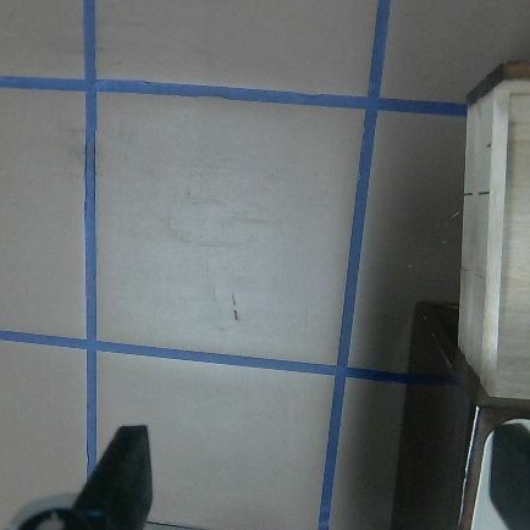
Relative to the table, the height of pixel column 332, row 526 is 0.0 inches.
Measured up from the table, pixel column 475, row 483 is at 8.5 inches.
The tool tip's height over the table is 13.8 inches.
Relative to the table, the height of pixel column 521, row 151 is 4.4 inches.
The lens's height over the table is 19.5 inches.
